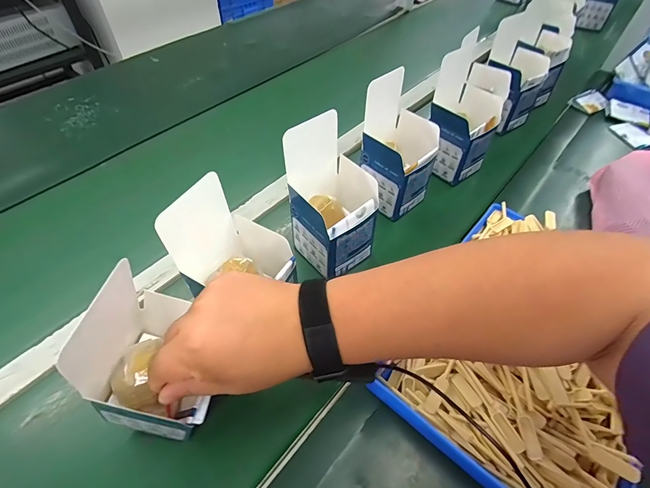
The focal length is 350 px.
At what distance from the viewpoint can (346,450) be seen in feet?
1.133

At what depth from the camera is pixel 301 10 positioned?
110.3 centimetres

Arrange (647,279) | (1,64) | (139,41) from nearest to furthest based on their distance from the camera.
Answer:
(647,279), (1,64), (139,41)

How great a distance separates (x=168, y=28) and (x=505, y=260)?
220.7 cm

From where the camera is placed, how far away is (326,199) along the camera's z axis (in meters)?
0.424

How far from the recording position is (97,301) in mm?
230

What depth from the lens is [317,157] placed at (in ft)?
1.398

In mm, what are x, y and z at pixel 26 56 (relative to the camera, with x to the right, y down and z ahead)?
(-1313, -826, 1541)

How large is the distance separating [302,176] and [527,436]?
0.342 m

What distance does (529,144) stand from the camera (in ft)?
2.322

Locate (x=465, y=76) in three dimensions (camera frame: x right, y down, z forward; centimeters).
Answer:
(25.1, -29.9, 62.7)

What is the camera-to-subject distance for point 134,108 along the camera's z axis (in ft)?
2.332

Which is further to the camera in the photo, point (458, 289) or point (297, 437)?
point (297, 437)

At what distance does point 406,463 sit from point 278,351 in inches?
7.97

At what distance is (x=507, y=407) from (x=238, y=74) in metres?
0.804

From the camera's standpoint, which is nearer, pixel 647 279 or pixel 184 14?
pixel 647 279

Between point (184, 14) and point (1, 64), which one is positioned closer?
point (1, 64)

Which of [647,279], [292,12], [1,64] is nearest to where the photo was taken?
[647,279]

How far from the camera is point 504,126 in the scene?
0.679 m

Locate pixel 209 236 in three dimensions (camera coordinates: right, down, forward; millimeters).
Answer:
(-119, -8, 362)

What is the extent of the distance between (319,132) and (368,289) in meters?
0.230

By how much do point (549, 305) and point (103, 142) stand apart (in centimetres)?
77.3

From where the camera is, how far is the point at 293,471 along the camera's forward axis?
33.2 centimetres
